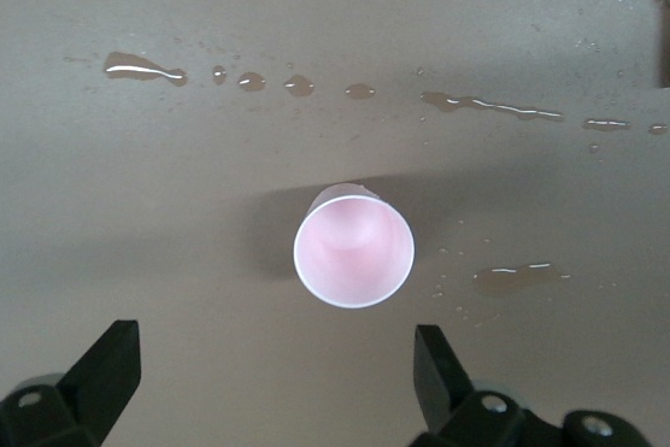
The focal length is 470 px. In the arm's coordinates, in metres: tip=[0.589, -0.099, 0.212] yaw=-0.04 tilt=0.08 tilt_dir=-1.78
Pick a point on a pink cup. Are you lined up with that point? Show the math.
Pink cup: pixel (353, 247)
Where the gripper would land: (298, 205)
Offset right in the image ≈ 0.044 m
Offset up in the image ≈ -0.036 m
Image right, in the arm's axes = (cos(yaw), sin(yaw)) = (cos(-0.04), sin(-0.04)) = (0.999, -0.040)
Image up, in the arm's axes = (-sin(yaw), cos(yaw)) = (0.040, 0.999)
Move = offset right * image right + offset up * image up = 0.044 * (0.999, -0.040) + (-0.036) * (0.040, 0.999) = (0.043, -0.038) m
New position = tip + move = (0.589, -0.099) + (0.043, -0.038) = (0.632, -0.137) m
Distance to move = sqrt(0.043^2 + (-0.038)^2) = 0.057 m
Lined up (within 0.02 m)? 0.057 >= 0.02, so no
